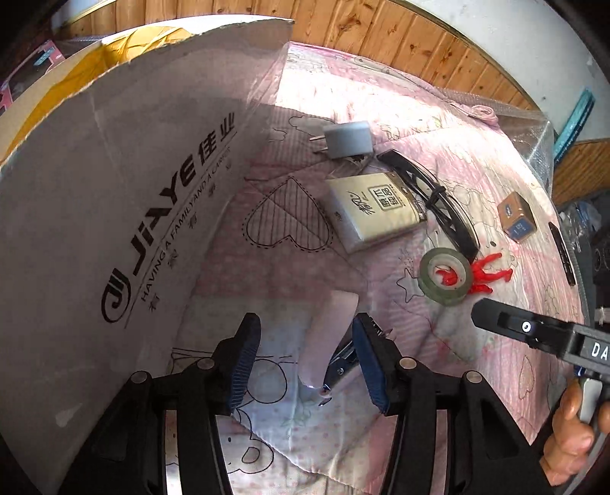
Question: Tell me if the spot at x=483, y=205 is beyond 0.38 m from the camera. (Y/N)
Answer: N

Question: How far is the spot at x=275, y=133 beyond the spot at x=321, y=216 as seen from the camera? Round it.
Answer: about 0.04 m

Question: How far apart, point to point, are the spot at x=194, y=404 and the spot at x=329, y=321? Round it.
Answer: about 0.09 m

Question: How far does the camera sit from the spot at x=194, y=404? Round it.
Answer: about 0.06 m

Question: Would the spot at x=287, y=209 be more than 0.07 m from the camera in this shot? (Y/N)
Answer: Y

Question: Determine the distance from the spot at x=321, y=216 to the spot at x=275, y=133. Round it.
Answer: about 0.11 m

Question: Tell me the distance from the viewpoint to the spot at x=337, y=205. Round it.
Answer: about 0.16 m

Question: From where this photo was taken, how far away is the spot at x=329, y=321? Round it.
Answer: about 0.13 m

